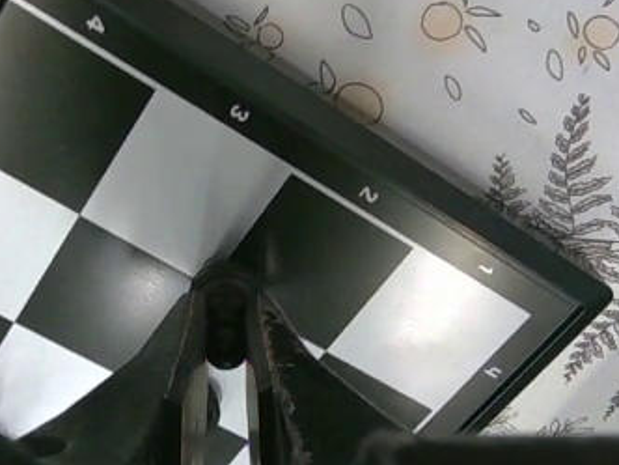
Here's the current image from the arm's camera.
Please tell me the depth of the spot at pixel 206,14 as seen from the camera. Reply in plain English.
From the viewpoint of this photo, the spot at pixel 206,14 is 0.136 m away.

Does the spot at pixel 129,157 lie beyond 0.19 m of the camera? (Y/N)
N

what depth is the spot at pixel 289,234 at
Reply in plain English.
The spot at pixel 289,234 sits 0.154 m from the camera.

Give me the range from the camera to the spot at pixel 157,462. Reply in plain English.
The camera sees the spot at pixel 157,462 at a depth of 0.086 m.

